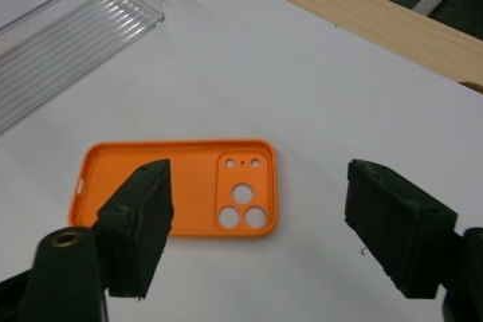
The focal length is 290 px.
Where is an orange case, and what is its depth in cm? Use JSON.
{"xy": [223, 171], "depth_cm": 23.0}
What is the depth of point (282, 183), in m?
0.225
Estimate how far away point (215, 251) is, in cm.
20.5
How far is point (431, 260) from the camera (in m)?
0.070
